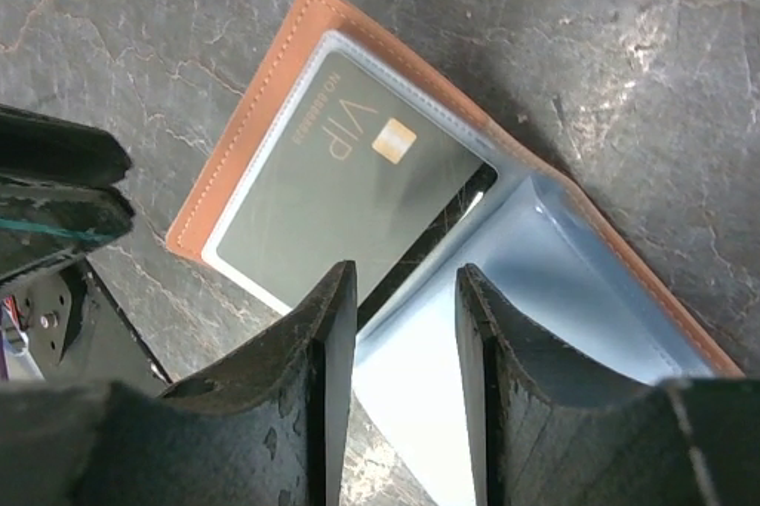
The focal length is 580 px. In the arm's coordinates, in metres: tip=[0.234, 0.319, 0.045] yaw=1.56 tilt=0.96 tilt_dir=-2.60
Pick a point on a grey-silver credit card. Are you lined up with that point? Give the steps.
Grey-silver credit card: pixel (363, 182)
Spot straight below the gripper: (442, 264)
Error right in the picture ≈ -0.017 m
Error up in the picture ≈ 0.023 m
Picture right, in the arm's axes = (cos(yaw), sin(yaw)) = (cos(1.56), sin(1.56)) = (0.011, 1.000)
Picture up, in the arm's axes = (-sin(yaw), cos(yaw)) = (-1.000, 0.011)
Move = error right * picture right + error up * picture up = -0.017 * (0.011, 1.000) + 0.023 * (-1.000, 0.011) = (-0.023, -0.017) m
Target = tip + move = (0.234, 0.319) + (-0.023, -0.017) = (0.211, 0.302) m
Distance to move = sqrt((-0.023)^2 + (-0.017)^2) = 0.029 m
Lined up (within 0.02 m)? 0.029 >= 0.02, so no
